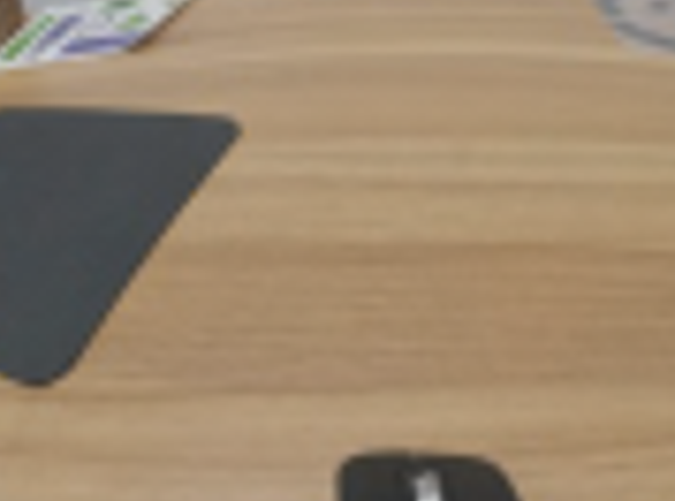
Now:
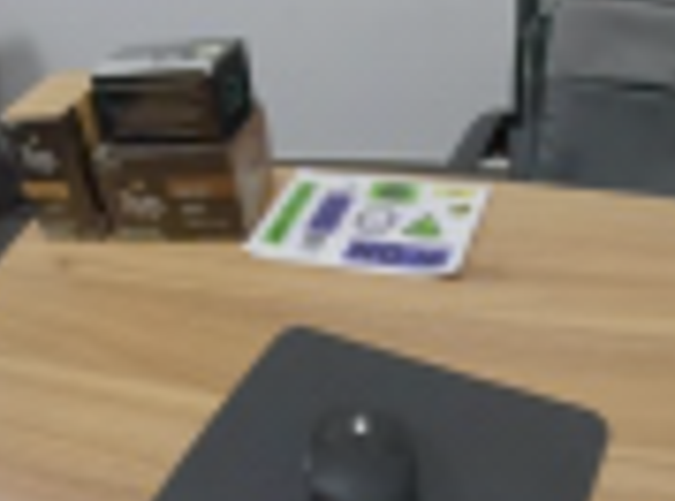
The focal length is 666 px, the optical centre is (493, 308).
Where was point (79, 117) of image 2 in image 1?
out of view
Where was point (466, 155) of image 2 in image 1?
hidden
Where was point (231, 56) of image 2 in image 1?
out of view
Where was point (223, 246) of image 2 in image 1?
out of view
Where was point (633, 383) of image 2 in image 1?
[284, 94]
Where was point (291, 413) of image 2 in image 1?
out of view
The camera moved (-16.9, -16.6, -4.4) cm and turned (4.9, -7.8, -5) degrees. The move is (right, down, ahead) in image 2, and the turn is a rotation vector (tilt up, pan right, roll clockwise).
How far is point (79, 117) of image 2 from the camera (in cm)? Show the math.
Match in image 1: out of view, so can't triangulate
Depth ≈ 50.0 cm
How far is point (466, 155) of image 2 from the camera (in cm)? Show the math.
Match in image 1: hidden, so can't triangulate
Depth ≈ 93.5 cm
